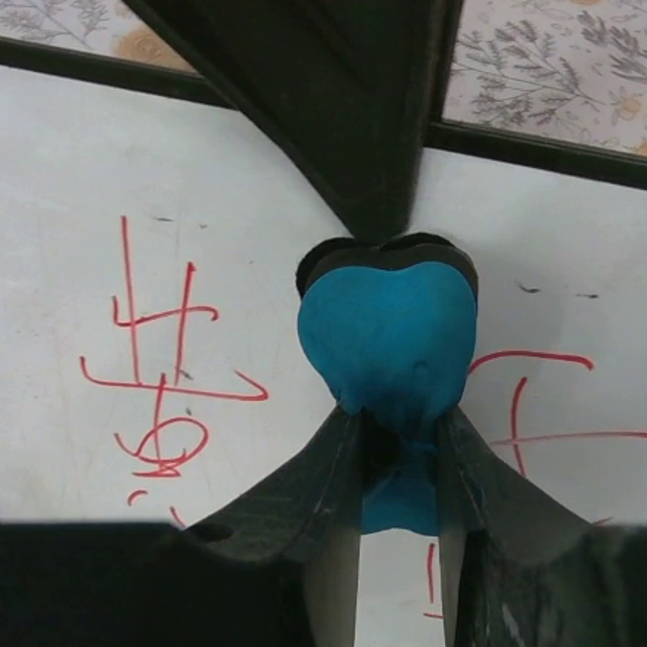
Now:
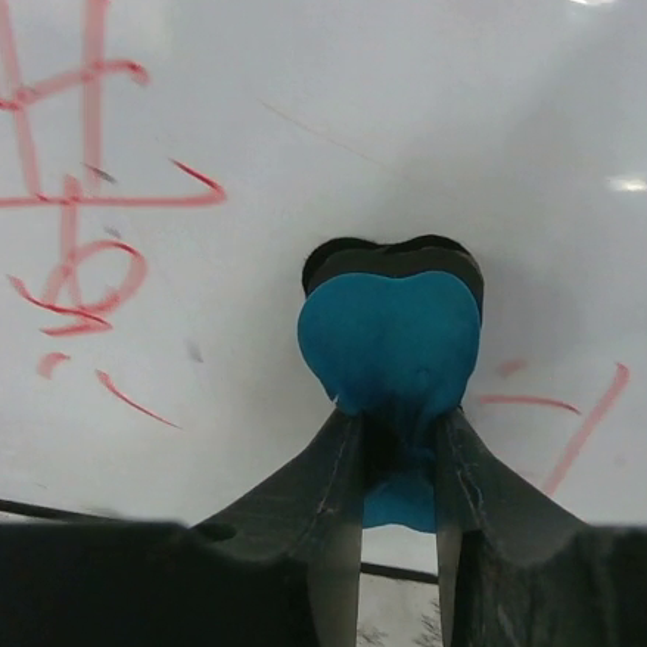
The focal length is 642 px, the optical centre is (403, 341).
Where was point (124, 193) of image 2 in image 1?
[198, 388]
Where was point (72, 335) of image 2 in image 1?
[152, 477]
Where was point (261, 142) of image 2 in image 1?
[297, 364]
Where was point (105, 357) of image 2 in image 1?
[174, 495]
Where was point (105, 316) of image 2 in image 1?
[177, 467]
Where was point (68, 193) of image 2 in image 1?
[160, 383]
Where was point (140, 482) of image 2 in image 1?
hidden
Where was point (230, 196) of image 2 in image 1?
[272, 396]
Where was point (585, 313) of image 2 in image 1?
hidden
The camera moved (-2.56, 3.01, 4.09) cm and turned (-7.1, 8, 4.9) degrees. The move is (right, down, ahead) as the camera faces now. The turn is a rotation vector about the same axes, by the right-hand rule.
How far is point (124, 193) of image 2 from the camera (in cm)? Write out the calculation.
Same point in image 1: (198, 388)
Lens distortion: small
Corrected for the turn = (198, 388) rotated by (7.1, -8, -4.9) degrees = (96, 331)
Shift in y = 331 − 193 = 138 px
Pixels from centre = 331 − 341 = -10 px
Depth = (focal length × move down − pixels from centre × move ahead) ÷ shift = (642 × 3.01 − (-10) × 4.09) ÷ 138 = (1932.42 − (-40.9)) ÷ 138 = 1973.32 ÷ 138 = 14.3 cm
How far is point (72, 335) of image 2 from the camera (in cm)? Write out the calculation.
Same point in image 1: (152, 477)
Lens distortion: small
Corrected for the turn = (152, 477) rotated by (7.1, -8, -4.9) degrees = (59, 427)
Shift in y = 427 − 335 = 92 px
Pixels from centre = 427 − 341 = 86 px
Depth = (focal length × move down − pixels from centre × move ahead) ÷ shift = (642 × 3.01 − 86 × 4.09) ÷ 92 = (1932.42 − 351.74) ÷ 92 = 1580.68 ÷ 92 = 17.2 cm
